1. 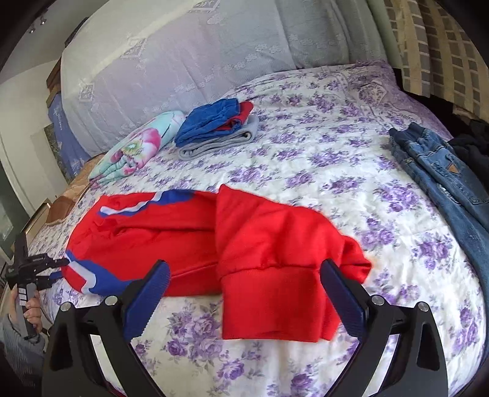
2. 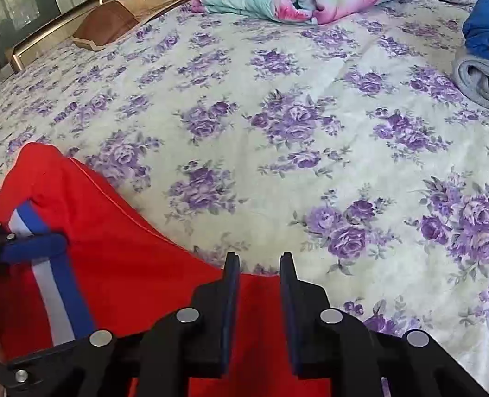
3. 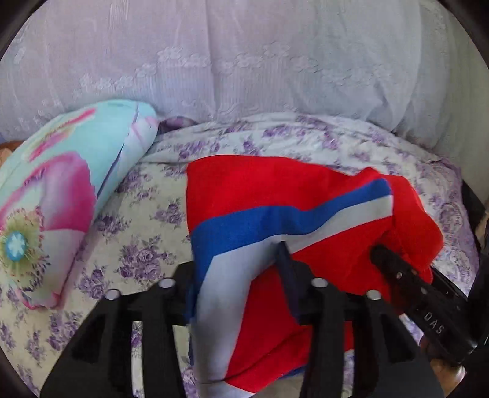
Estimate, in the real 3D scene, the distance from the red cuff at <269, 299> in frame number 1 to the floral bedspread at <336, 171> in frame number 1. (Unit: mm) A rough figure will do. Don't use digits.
two hundred twenty-eight millimetres

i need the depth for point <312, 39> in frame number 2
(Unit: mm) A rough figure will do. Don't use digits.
three hundred two millimetres

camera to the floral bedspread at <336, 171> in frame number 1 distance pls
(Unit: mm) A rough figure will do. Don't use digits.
two hundred seventy-two millimetres

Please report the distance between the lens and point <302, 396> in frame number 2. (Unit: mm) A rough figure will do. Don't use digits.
ninety-seven millimetres

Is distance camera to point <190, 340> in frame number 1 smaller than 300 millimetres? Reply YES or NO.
YES

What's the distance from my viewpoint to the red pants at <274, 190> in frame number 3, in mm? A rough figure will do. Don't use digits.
one hundred sixty-six millimetres

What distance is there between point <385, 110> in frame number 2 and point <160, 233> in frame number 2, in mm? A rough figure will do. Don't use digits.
two hundred one millimetres

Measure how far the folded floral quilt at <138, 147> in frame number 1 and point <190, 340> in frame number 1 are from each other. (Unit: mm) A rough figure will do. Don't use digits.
six hundred sixty-one millimetres

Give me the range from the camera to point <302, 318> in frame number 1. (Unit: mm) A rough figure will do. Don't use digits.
one hundred seventeen millimetres

